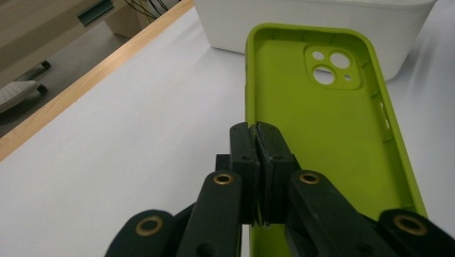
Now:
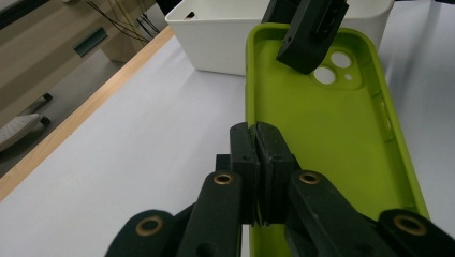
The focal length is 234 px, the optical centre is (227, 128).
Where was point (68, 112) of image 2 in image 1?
[66, 83]
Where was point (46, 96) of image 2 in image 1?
[45, 64]
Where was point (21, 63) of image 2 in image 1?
[22, 26]
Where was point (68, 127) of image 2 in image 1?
[71, 95]
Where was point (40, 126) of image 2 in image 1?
[36, 94]
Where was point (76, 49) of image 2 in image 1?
[80, 18]
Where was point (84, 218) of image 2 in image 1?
[86, 187]
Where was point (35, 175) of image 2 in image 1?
[36, 139]
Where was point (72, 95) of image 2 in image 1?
[72, 66]
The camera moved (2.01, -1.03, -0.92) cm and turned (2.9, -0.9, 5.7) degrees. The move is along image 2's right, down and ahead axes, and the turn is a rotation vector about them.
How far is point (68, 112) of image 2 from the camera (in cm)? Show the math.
Same point in image 1: (66, 83)
Lens distortion: small
Without the rotation = (66, 83) rotated by (-2.9, 0.9, -5.7) degrees = (69, 111)
Disparity in x = 69 − 68 = 1 px, too small to triangulate
Estimated depth ≈ 164.7 cm
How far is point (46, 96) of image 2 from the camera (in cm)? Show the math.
Same point in image 1: (45, 64)
Lens distortion: small
Without the rotation = (45, 64) rotated by (-2.9, 0.9, -5.7) degrees = (48, 95)
Disparity in x = 48 − 46 = 2 px, too small to triangulate
Estimated depth ≈ 181.9 cm
